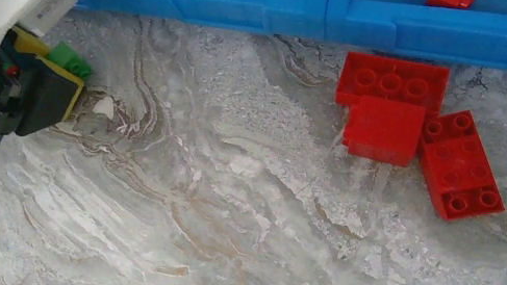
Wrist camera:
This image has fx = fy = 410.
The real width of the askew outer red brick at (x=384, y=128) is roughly 4 centimetres.
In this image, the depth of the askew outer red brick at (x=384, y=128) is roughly 25 centimetres.
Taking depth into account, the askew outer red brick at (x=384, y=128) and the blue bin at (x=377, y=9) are 7 centimetres apart.
